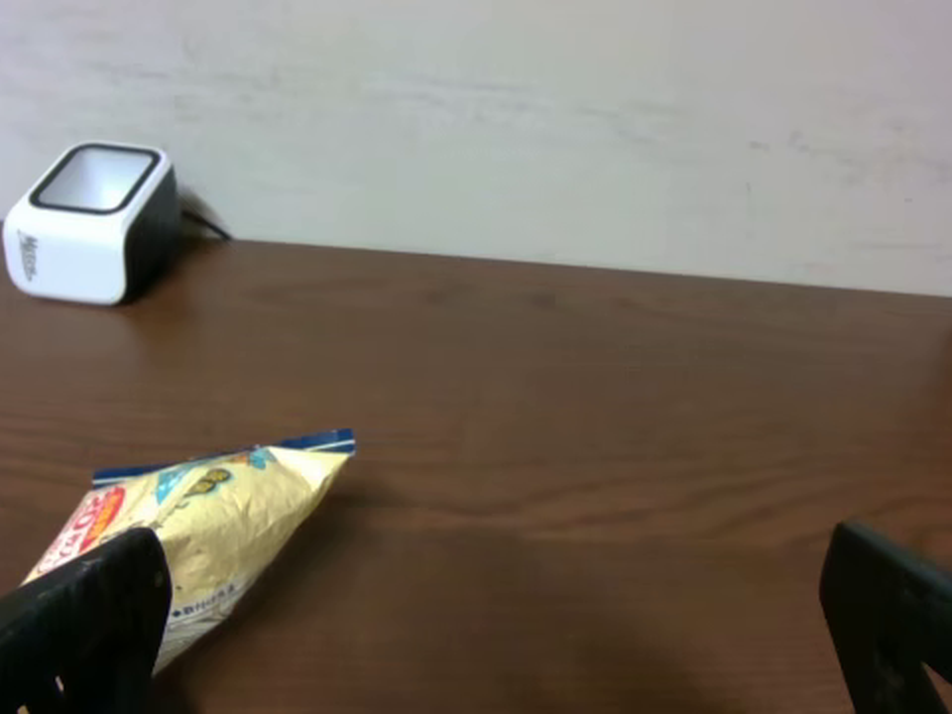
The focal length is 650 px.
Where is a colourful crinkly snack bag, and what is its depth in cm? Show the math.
Position in the image: (225, 504)
Edges: (142, 476), (261, 572)
Size in the image = sqrt((261 - 142)^2 + (572 - 476)^2) = 153 px
Real size: about 5.5 cm
Depth = focal length * real size / size in the image = 650 * 5.5 / 153 = 23.4 cm
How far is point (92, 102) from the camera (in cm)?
52.3
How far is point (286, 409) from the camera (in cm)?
38.0
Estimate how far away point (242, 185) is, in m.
0.56
